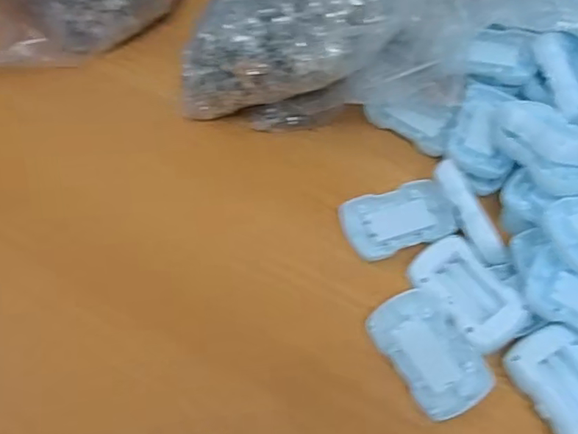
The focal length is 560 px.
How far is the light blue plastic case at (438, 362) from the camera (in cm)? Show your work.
Opposite edges: (387, 301), (472, 407)
Real size ≈ 9.7 cm
Size in pixels = √((472 − 387)² + (407 − 301)²) = 136 px
Depth = focal length × real size / size in pixels = 560 × 9.7 / 136 = 39.9 cm
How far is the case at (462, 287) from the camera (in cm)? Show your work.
Opposite edges: (426, 248), (515, 338)
Real size ≈ 9.3 cm
Size in pixels = √((515 − 426)² + (338 − 248)²) = 127 px
Depth = focal length × real size / size in pixels = 560 × 9.3 / 127 = 41.0 cm
